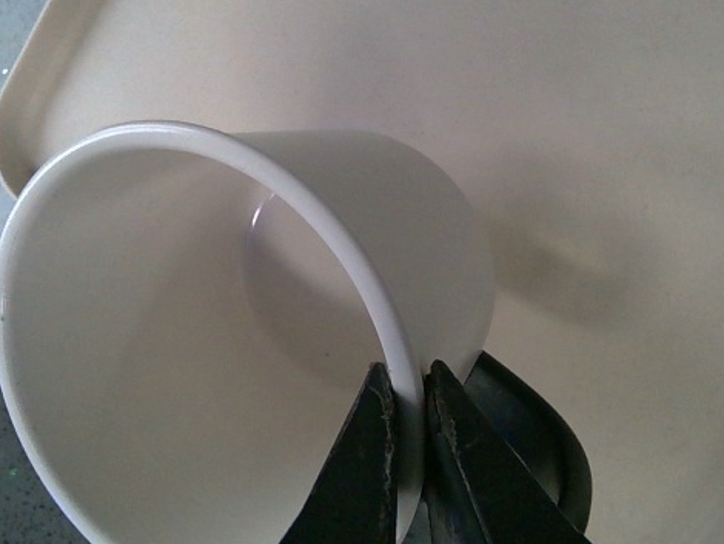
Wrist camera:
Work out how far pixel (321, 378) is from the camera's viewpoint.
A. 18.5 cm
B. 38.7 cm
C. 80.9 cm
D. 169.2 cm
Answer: A
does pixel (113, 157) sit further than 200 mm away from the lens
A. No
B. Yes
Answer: A
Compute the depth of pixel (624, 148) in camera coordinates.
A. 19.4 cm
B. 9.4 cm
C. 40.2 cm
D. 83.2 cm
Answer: A
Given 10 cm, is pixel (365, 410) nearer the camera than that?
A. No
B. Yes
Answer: B
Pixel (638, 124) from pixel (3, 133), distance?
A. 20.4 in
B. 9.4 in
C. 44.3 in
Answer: B
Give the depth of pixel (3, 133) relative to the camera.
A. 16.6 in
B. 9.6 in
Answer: B
